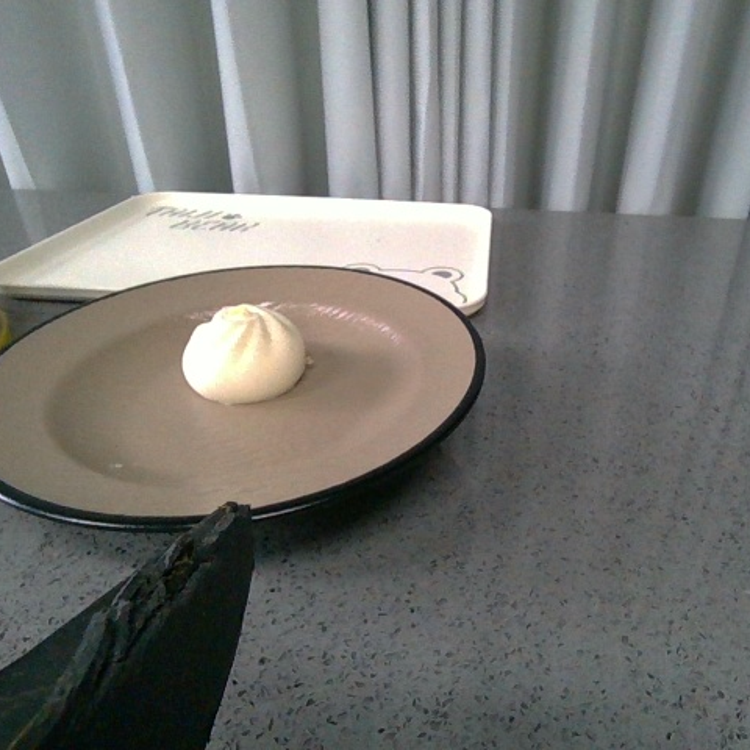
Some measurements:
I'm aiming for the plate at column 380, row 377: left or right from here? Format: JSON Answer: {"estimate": "left"}
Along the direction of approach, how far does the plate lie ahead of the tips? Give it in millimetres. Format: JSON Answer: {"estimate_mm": 198}
